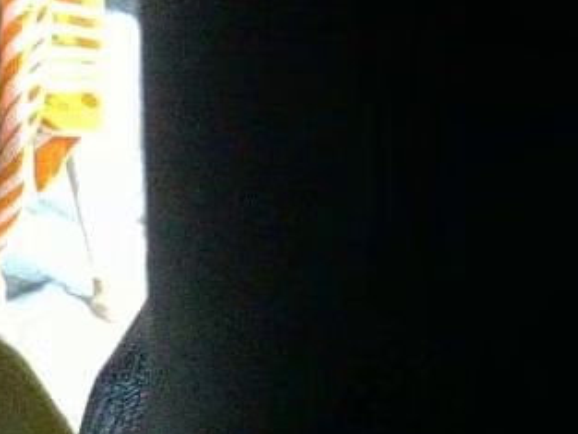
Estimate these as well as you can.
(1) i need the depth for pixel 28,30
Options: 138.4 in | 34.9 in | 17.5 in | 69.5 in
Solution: 34.9 in
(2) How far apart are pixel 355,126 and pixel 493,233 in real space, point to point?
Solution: 0.4 in
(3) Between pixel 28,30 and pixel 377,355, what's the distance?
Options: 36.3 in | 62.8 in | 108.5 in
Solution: 36.3 in
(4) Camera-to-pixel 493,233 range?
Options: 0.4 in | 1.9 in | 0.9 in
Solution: 1.9 in
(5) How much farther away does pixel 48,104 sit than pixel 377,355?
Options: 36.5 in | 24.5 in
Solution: 36.5 in
